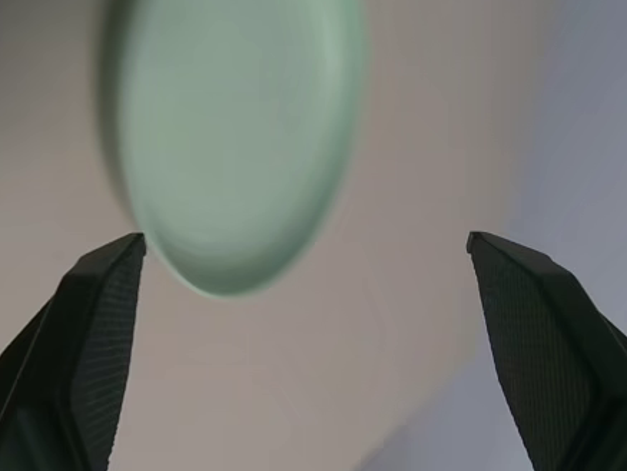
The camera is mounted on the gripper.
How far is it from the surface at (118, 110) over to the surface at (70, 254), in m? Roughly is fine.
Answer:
About 0.06 metres.
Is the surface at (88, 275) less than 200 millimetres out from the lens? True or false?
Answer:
true
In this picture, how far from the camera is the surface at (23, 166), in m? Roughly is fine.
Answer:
The camera is 0.19 metres from the surface at (23, 166).
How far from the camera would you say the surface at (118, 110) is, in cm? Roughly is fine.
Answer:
Somewhere near 21 centimetres.
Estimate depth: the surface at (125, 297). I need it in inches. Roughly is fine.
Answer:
4 inches from the camera.
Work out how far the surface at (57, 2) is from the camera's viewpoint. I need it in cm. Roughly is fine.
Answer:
The surface at (57, 2) sits about 18 centimetres away.
